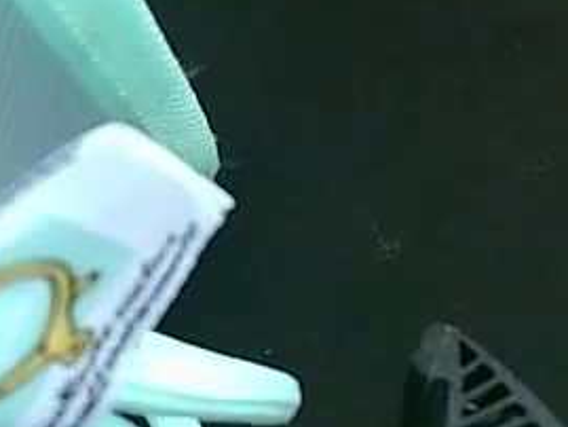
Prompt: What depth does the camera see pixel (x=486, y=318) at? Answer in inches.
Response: Maybe 9.5 inches.

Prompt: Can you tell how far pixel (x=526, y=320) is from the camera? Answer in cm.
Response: I'd estimate 24.1 centimeters.

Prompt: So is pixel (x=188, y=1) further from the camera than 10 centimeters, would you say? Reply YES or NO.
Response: YES

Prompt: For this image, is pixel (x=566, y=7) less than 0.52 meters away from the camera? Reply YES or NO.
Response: YES

